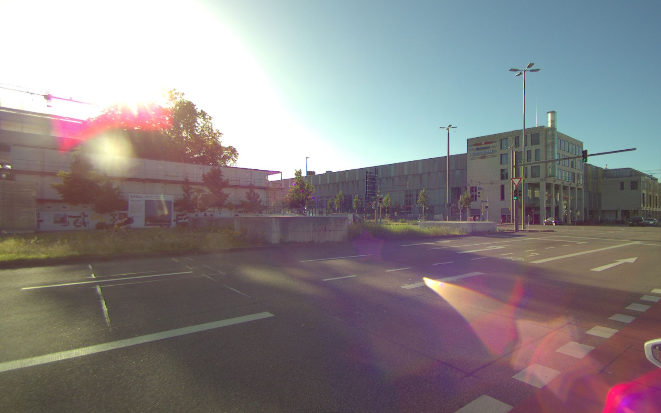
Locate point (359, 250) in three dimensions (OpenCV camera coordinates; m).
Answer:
(0.94, 1.42, 12.07)

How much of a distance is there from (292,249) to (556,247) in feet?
35.5

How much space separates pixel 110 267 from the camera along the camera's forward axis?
8.14 m

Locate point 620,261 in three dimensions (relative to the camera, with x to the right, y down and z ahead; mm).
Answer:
(8758, 1548, 10327)

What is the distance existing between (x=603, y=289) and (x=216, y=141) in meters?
57.5

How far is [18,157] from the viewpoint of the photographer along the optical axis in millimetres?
35877

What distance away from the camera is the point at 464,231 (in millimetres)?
21655

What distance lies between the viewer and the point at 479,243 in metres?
15.3

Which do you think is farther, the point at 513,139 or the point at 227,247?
the point at 513,139

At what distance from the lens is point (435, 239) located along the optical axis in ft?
54.4

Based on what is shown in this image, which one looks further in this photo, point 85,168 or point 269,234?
point 85,168

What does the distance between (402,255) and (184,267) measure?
647cm

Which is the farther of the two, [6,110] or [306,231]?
[6,110]

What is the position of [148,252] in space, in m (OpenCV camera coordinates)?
(-5.58, 1.27, 10.24)

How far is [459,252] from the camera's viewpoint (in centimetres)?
1212

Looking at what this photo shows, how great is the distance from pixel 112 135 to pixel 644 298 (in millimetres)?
64215

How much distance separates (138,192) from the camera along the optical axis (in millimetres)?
41309

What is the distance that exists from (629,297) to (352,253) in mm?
7023

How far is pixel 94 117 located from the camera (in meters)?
53.4

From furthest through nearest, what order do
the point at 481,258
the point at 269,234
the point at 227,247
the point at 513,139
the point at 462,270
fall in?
1. the point at 513,139
2. the point at 269,234
3. the point at 227,247
4. the point at 481,258
5. the point at 462,270

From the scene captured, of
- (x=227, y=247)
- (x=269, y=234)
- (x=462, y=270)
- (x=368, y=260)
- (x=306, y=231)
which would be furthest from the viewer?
(x=306, y=231)

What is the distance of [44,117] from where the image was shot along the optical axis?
6622 centimetres

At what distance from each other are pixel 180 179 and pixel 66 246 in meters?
38.5
